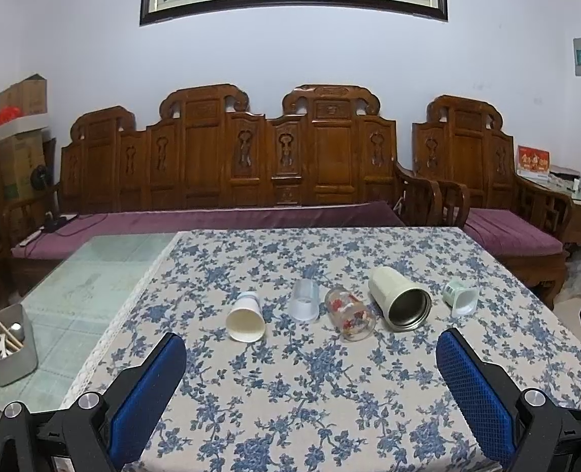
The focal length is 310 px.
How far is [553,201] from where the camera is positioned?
1.186 meters

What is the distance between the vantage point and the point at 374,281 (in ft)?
1.995

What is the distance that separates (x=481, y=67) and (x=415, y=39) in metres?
0.452

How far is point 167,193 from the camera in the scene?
1663 mm

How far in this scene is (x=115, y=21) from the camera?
139.1 centimetres

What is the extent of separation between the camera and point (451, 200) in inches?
44.85

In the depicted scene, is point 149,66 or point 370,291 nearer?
point 370,291

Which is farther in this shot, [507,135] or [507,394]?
[507,135]

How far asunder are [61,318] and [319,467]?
0.643 m

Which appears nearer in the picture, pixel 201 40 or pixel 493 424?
pixel 493 424

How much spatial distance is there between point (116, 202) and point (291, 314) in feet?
5.124

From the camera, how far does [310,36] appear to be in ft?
4.758

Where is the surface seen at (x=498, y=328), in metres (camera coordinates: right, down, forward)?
(0.416, 0.186, 0.508)

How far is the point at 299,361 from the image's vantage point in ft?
1.579

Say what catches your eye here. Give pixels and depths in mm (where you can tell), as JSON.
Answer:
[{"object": "floral tablecloth", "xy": [312, 408], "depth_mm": 391}, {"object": "clear plastic cup", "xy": [304, 300]}, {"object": "cream steel-lined tumbler", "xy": [400, 298], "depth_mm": 558}, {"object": "carved wooden sofa", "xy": [237, 170], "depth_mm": 1635}, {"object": "small pale green cup", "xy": [460, 296], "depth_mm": 552}, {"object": "bare glass tabletop", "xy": [74, 292]}]

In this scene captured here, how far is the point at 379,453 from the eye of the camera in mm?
311

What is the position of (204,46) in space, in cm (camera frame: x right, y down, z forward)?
(-49.9, -106.6, 148.0)

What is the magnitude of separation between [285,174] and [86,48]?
1.629m
